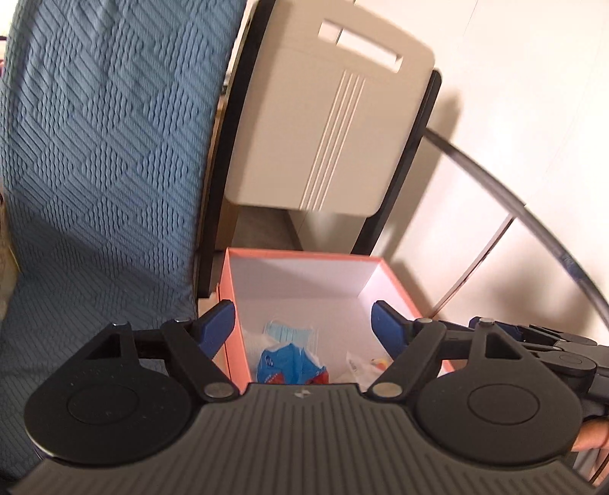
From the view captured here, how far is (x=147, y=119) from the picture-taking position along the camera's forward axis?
29.9 centimetres

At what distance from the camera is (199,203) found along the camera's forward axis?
37.4 cm

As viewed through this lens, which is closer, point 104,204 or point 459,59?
point 104,204

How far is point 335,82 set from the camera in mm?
377

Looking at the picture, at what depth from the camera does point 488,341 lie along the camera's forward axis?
8.1 centimetres

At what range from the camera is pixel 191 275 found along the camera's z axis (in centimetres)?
42.7

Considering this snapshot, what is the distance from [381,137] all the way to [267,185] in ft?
0.69

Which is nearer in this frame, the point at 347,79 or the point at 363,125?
the point at 347,79

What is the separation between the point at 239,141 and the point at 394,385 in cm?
37.7

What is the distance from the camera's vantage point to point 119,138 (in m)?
0.30

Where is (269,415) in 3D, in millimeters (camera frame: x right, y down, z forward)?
(-7, 38, 52)

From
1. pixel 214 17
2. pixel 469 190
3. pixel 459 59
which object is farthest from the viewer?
pixel 459 59

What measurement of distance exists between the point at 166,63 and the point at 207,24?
69 mm

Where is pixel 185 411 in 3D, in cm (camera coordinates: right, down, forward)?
(-2.6, 3.8, 5.0)

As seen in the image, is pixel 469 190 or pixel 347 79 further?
pixel 469 190

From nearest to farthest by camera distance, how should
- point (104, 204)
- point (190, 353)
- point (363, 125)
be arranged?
1. point (190, 353)
2. point (104, 204)
3. point (363, 125)

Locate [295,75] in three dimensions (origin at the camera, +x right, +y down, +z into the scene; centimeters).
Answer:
(-1.1, -22.7, 35.3)

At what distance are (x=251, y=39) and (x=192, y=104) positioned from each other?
0.12 m

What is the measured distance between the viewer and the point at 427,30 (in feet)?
2.36

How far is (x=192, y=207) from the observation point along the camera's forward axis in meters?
0.37

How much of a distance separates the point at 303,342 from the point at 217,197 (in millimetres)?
322

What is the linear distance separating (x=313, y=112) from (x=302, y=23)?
0.456 feet

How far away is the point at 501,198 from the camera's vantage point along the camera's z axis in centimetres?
46.8
